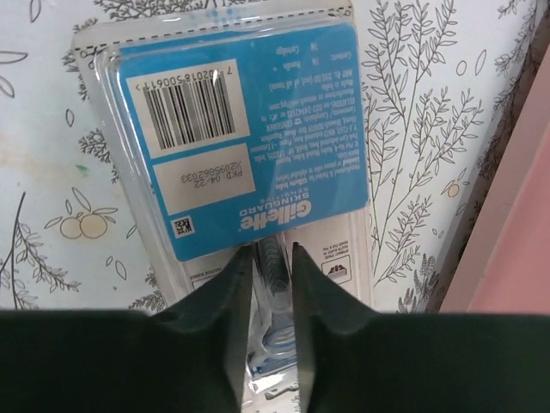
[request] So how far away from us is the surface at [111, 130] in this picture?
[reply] 12.1 cm.
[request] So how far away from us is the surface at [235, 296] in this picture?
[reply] 9.3 cm.
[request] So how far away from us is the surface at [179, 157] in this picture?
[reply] 11.0 cm.
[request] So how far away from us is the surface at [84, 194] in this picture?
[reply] 12.6 cm.
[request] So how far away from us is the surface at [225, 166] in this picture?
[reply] 11.6 cm.
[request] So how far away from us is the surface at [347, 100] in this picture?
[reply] 12.2 cm.
